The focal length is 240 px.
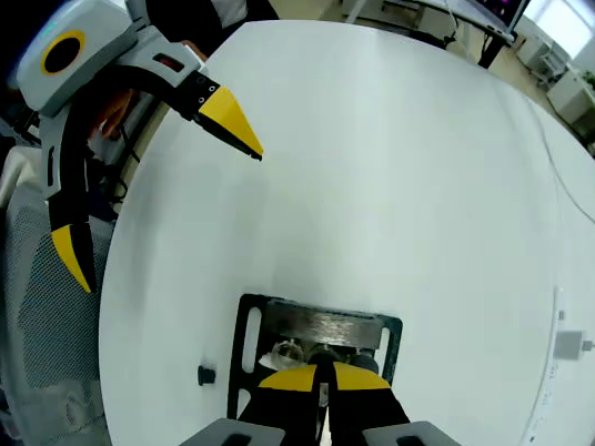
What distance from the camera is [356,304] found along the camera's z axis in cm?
17.7

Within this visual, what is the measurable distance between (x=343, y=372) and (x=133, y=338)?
21.3 centimetres

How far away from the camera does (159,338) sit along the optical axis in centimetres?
17.4

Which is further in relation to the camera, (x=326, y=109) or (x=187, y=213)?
(x=326, y=109)

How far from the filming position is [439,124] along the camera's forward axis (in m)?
0.237

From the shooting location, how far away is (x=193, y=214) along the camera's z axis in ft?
0.692

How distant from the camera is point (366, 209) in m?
0.203

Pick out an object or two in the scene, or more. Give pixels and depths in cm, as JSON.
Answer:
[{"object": "vise", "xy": [251, 333], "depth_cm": 17.2}]

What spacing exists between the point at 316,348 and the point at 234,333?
0.257 ft

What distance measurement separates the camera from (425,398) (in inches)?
5.63

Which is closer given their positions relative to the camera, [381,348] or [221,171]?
[381,348]

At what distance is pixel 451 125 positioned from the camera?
0.776 ft

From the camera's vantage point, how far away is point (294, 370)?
92 millimetres

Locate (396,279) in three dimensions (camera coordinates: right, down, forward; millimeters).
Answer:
(83, 46, 182)

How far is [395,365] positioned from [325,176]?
17.7cm

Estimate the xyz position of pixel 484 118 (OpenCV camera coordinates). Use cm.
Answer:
(27.1, -17.2, 24.5)

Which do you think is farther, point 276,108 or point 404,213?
point 276,108

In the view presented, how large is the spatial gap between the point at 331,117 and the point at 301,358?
23.3 cm
